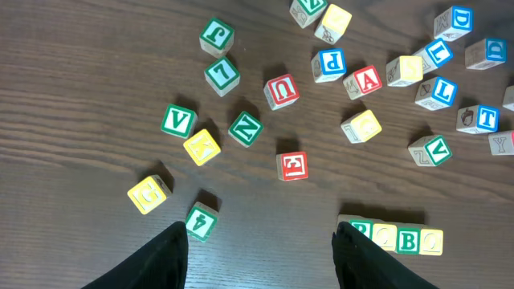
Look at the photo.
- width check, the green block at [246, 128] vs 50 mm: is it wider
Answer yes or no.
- No.
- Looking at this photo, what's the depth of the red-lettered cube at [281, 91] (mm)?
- 299 mm.
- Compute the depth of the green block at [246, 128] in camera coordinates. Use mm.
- 291 mm.
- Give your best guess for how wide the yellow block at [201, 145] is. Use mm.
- 30 mm.
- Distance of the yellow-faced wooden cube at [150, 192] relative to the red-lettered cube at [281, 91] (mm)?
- 180 mm.
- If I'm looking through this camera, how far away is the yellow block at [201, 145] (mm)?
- 284 mm.
